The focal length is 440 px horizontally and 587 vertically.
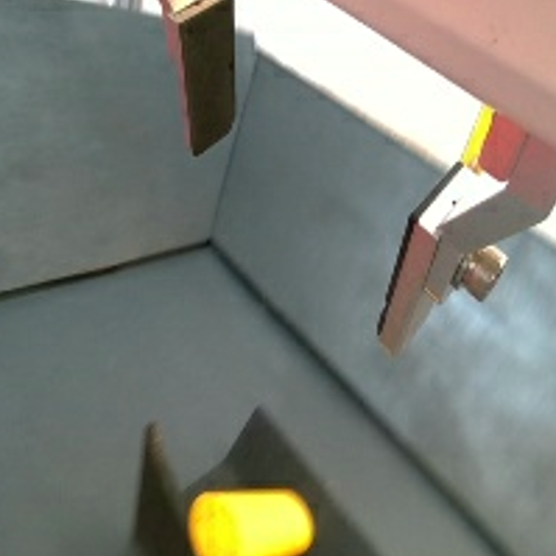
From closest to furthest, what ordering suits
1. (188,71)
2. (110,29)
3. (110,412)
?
(188,71) < (110,412) < (110,29)

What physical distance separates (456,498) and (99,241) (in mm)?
371

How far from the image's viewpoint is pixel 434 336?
41.1 centimetres

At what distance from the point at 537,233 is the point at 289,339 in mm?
251

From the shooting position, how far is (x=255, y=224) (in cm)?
51.2

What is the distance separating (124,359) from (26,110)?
19.4 cm

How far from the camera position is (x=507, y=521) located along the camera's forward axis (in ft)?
1.135

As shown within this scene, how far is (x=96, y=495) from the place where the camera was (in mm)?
277

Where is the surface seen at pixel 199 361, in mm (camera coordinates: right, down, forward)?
(-71, 57, 392)

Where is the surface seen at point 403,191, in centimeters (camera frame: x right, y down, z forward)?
(13.4, -6.9, 47.3)

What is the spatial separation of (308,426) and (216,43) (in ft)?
0.942

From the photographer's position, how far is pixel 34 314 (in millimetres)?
369

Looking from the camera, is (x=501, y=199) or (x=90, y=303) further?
(x=90, y=303)

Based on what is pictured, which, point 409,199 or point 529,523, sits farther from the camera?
point 409,199

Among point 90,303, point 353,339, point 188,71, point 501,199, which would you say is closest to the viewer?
point 501,199

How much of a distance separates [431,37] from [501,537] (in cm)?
36.1

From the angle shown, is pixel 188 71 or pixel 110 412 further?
pixel 110 412

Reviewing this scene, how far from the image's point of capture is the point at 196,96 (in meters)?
0.144

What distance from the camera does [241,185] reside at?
1.761 feet

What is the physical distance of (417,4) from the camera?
0.072 meters

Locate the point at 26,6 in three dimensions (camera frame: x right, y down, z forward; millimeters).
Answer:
(-233, -189, 405)

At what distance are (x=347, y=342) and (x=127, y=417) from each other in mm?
214

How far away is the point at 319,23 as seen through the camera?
0.626 meters
